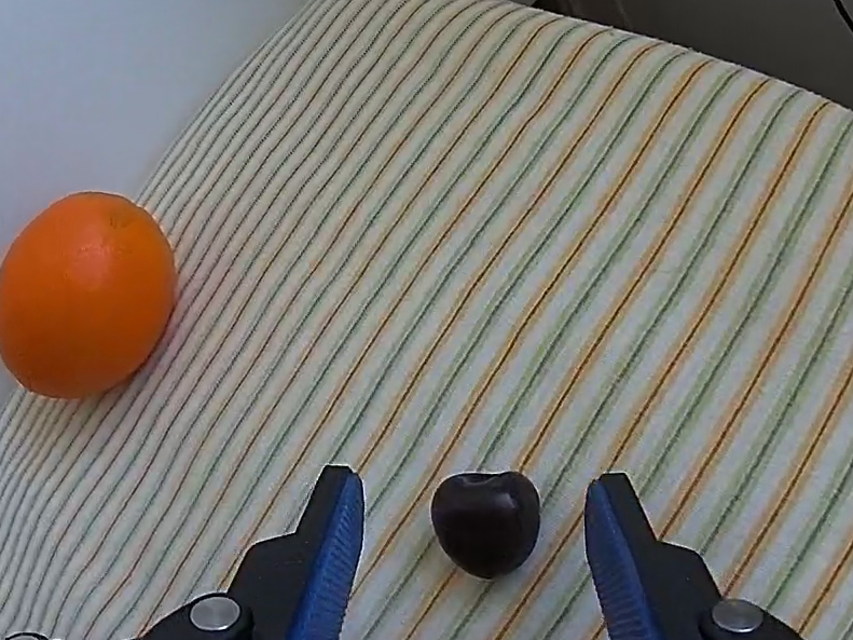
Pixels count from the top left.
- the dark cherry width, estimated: 0.023 metres.
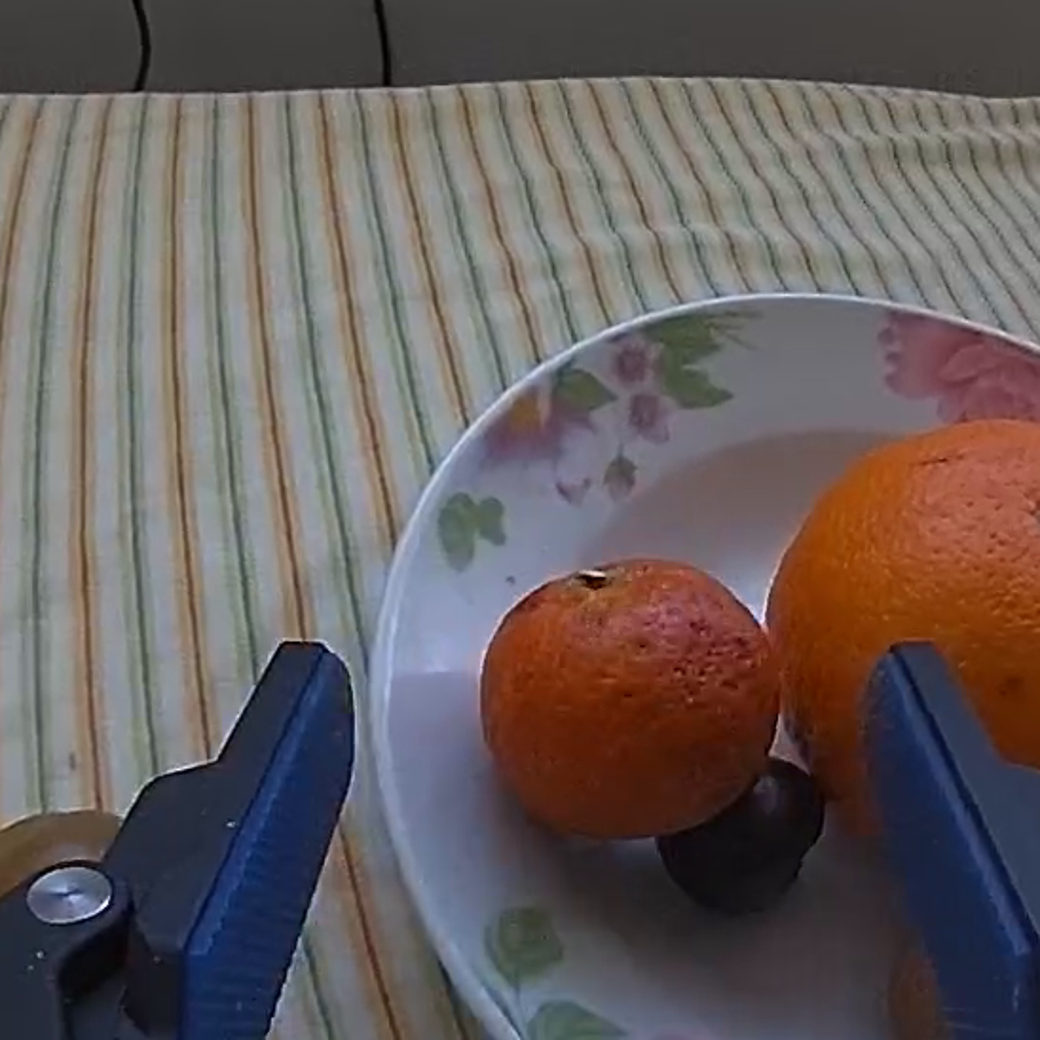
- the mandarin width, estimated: 0.037 metres.
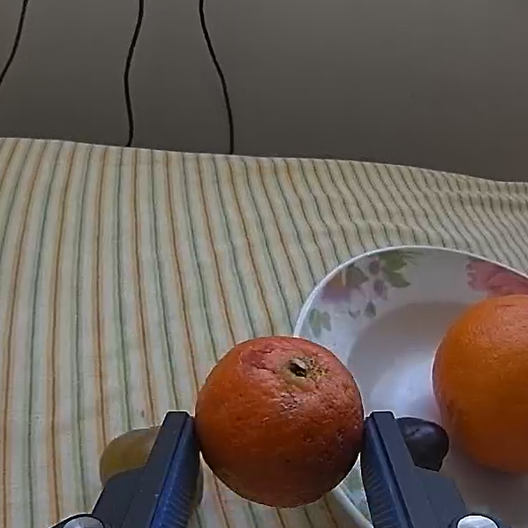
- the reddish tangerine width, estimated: 0.034 metres.
